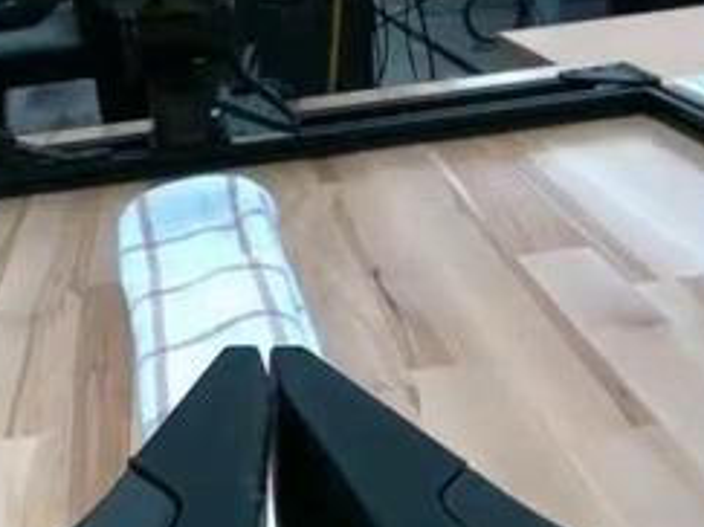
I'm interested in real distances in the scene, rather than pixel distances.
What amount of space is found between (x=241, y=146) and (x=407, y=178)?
0.14m

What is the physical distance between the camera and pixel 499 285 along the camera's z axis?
52.8 centimetres

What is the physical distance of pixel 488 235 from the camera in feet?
1.94

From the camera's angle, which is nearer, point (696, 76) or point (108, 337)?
point (108, 337)

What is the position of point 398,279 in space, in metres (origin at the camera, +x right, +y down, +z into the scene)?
(0.024, 0.009, 0.542)

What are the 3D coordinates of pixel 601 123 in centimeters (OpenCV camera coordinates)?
(19.4, -11.3, 79.2)

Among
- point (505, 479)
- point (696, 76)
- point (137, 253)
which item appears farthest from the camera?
point (696, 76)

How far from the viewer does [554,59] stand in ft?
3.89

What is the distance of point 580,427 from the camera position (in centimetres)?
40.4

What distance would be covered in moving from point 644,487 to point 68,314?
315 millimetres

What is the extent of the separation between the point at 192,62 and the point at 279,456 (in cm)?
66.1

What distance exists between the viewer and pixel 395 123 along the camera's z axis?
0.78m

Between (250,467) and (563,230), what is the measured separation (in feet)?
1.77

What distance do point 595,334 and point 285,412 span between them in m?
0.40

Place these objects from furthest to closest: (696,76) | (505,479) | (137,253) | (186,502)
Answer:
(696,76)
(137,253)
(505,479)
(186,502)

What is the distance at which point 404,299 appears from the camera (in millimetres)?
519

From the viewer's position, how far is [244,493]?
0.07 metres

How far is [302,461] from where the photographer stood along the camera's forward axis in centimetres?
8.6

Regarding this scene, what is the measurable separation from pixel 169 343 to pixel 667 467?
0.22 metres

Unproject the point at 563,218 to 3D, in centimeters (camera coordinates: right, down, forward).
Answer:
(12.7, -2.8, 61.0)

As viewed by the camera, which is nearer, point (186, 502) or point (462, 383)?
point (186, 502)

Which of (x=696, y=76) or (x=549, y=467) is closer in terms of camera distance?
(x=549, y=467)

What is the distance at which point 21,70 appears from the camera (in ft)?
3.76
